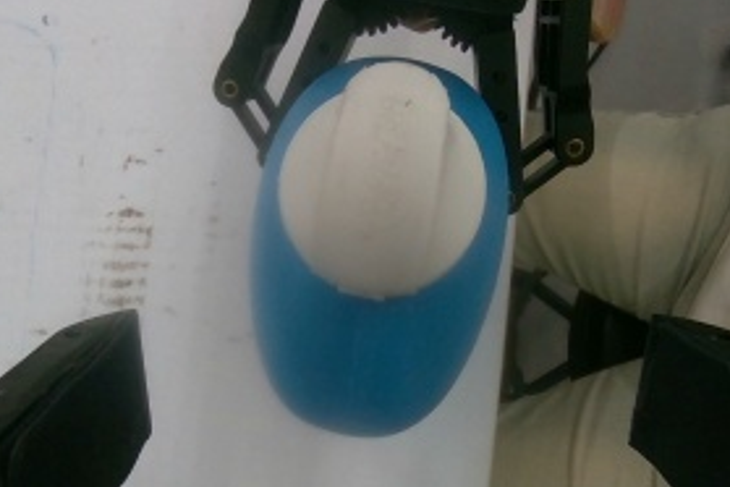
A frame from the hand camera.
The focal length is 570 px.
- the white cap at [380, 181] breadth (inches): 1.3
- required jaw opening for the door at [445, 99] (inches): No door in this image.
